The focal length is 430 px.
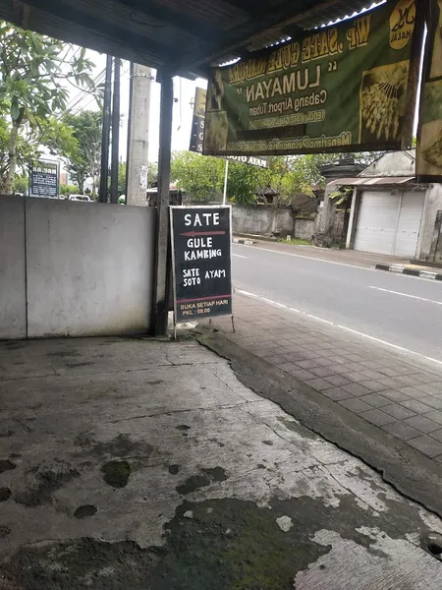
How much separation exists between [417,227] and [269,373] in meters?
16.6

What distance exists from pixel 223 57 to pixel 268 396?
12.2 feet

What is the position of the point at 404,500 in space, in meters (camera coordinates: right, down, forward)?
(1.13, 1.26, 2.61)

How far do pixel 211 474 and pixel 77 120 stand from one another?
40.4 metres

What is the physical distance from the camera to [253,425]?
333 centimetres

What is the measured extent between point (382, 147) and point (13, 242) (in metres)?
3.74

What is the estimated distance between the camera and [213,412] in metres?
3.48

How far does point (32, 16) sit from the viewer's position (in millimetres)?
4324

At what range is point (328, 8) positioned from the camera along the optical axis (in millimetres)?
3523

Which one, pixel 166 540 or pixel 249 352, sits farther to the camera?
pixel 249 352

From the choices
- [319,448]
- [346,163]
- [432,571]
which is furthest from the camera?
[346,163]

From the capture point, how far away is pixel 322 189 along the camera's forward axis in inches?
1038

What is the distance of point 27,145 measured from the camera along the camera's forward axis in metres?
9.85

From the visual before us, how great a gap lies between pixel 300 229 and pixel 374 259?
371 inches

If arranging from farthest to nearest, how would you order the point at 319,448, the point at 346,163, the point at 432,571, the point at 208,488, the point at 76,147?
the point at 346,163, the point at 76,147, the point at 319,448, the point at 208,488, the point at 432,571

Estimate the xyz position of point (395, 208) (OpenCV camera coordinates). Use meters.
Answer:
(8.05, -3.97, 19.62)

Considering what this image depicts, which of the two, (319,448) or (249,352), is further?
(249,352)

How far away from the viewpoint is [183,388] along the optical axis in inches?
152

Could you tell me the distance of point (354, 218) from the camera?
2173cm

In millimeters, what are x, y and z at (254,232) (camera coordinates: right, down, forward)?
(2311, -4253, 29000)

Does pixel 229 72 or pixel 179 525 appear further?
pixel 229 72

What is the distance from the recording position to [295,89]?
402 centimetres

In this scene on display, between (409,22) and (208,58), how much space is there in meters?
2.39
